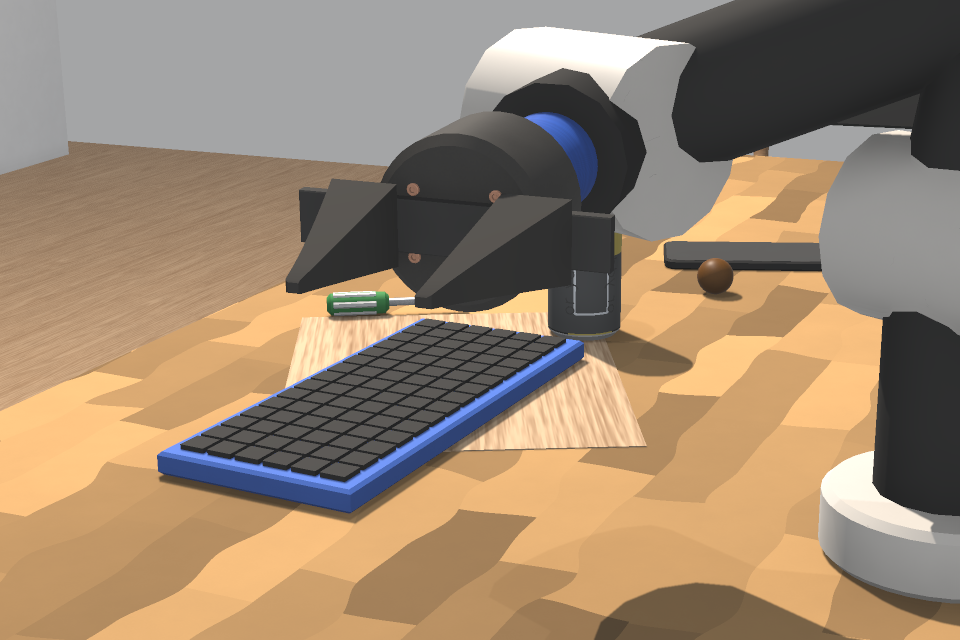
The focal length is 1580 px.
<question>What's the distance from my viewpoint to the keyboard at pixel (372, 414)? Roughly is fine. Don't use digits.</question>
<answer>thirty-seven inches</answer>
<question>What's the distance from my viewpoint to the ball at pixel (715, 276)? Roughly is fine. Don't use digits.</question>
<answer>forty-nine inches</answer>
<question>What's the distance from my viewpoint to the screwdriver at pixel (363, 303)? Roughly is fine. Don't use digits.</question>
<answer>forty-seven inches</answer>
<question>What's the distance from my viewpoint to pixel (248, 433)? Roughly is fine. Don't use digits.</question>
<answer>thirty-six inches</answer>
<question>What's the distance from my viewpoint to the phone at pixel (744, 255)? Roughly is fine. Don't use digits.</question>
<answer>fifty-three inches</answer>
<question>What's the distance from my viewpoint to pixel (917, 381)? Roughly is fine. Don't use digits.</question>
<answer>twenty-nine inches</answer>
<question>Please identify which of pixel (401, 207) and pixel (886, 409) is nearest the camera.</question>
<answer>pixel (401, 207)</answer>
